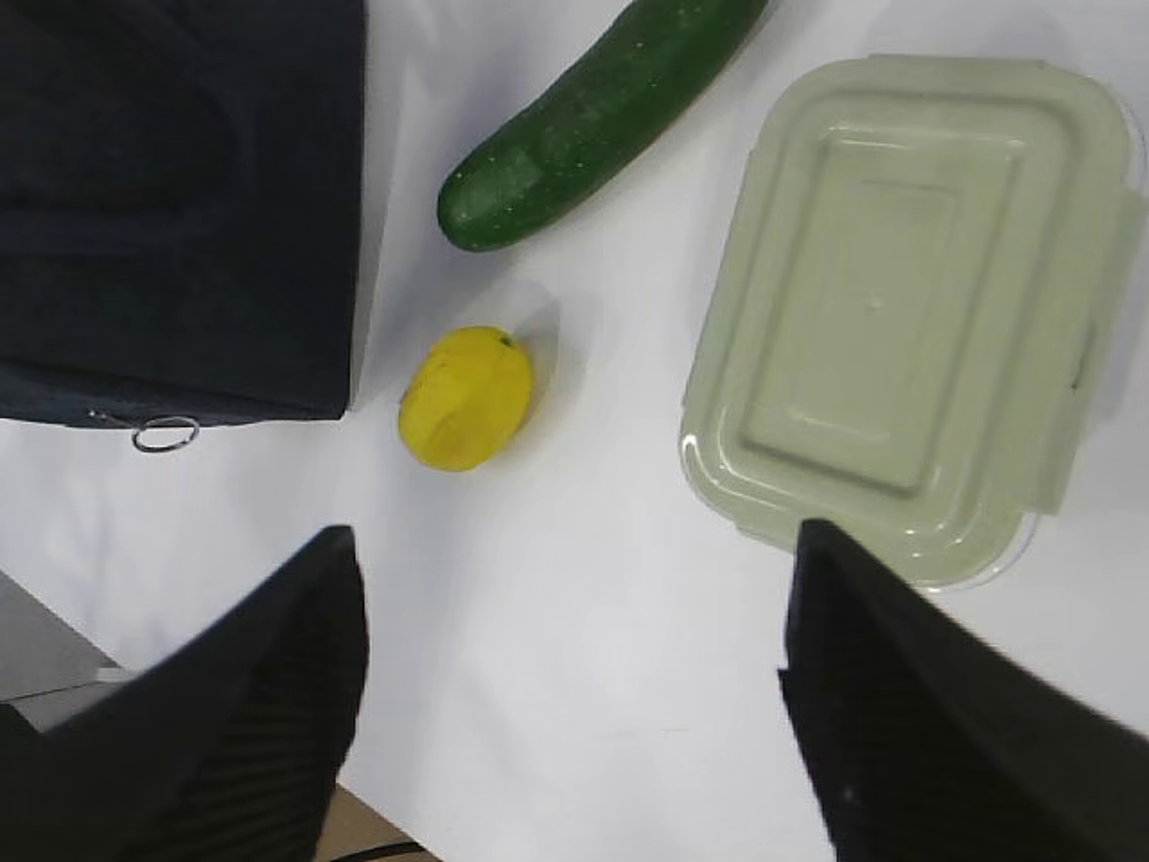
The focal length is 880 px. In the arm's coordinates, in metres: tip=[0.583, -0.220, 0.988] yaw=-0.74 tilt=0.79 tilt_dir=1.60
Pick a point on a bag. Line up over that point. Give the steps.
Bag: at (182, 135)
Spot straight below the gripper: (870, 536)
Offset right in the picture ≈ -0.246 m
Offset up in the picture ≈ 0.155 m
Picture right, in the arm's axes = (cos(yaw), sin(yaw)) = (cos(-0.74), sin(-0.74)) = (0.738, -0.674)
Picture up, in the arm's axes = (-sin(yaw), cos(yaw)) = (0.674, 0.738)
Move = offset right · picture right + offset up · picture up = -0.246 · (0.738, -0.674) + 0.155 · (0.674, 0.738) = (-0.077, 0.280) m
Goal = tip + move = (0.583, -0.220) + (-0.077, 0.280) = (0.506, 0.060) m
Distance to move = √((-0.077)² + 0.280²) = 0.290 m
Lined up before the move (within 0.02 m)? 0.290 ≥ 0.02, so no
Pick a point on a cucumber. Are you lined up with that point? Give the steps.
Cucumber: at (665, 49)
Spot straight below the gripper: (870, 536)
Offset right in the picture ≈ -0.071 m
Offset up in the picture ≈ 0.172 m
Picture right, in the arm's axes = (cos(yaw), sin(yaw)) = (cos(-0.74), sin(-0.74)) = (0.738, -0.674)
Picture up, in the arm's axes = (-sin(yaw), cos(yaw)) = (0.674, 0.738)
Move = offset right · picture right + offset up · picture up = -0.071 · (0.738, -0.674) + 0.172 · (0.674, 0.738) = (0.064, 0.175) m
Goal = tip + move = (0.583, -0.220) + (0.064, 0.175) = (0.647, -0.045) m
Distance to move = √(0.064² + 0.175²) = 0.186 m
Lined up (within 0.02 m)? 0.186 ≥ 0.02, so no
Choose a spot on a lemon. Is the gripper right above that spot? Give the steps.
Lemon: at (464, 404)
Spot straight below the gripper: (870, 536)
Offset right in the picture ≈ -0.166 m
Offset up in the picture ≈ 0.049 m
Picture right, in the arm's axes = (cos(yaw), sin(yaw)) = (cos(-0.74), sin(-0.74)) = (0.738, -0.674)
Picture up, in the arm's axes = (-sin(yaw), cos(yaw)) = (0.674, 0.738)
Move = offset right · picture right + offset up · picture up = -0.166 · (0.738, -0.674) + 0.049 · (0.674, 0.738) = (-0.089, 0.148) m
Goal = tip + move = (0.583, -0.220) + (-0.089, 0.148) = (0.494, -0.072) m
Distance to move = √((-0.089)² + 0.148²) = 0.173 m
Lined up (within 0.02 m)? 0.173 ≥ 0.02, so no
